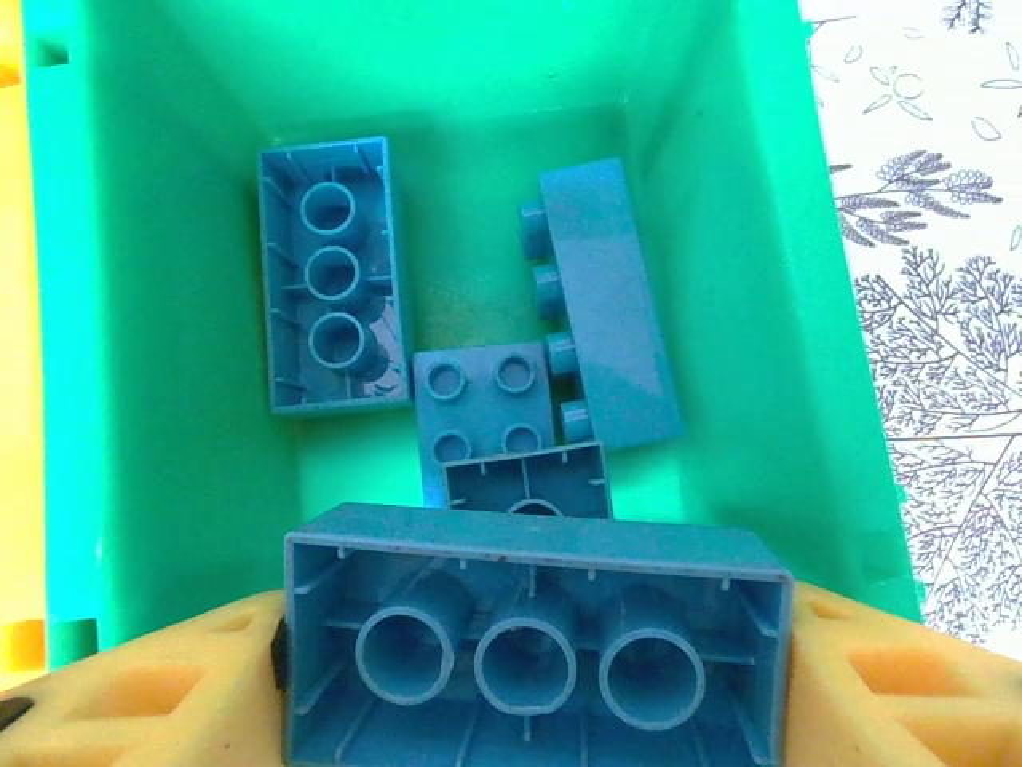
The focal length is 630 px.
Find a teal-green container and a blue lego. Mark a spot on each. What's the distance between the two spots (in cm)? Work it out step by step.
Teal-green container: at (179, 486), depth ≈ 11.8 cm
Blue lego: at (470, 639), depth ≈ 8.3 cm
Difference across the image ≈ 6.0 cm
Depth difference = 11.8 − 8.3 = 3.5 cm
Straight-line distance = √(difference across the image² + depth difference²) = √(6.0² + 3.5²) = 6.9 cm
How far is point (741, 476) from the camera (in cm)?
12.3
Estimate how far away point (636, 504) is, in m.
0.158
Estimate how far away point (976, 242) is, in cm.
16.9
